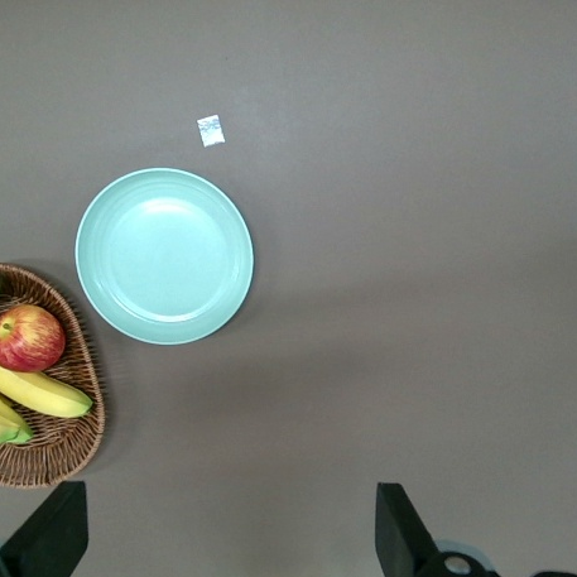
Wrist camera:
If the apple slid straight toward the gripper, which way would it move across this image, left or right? right
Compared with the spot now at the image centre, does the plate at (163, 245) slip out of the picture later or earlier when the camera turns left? later
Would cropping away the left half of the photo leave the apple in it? no
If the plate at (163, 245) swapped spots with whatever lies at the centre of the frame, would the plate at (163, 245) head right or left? right
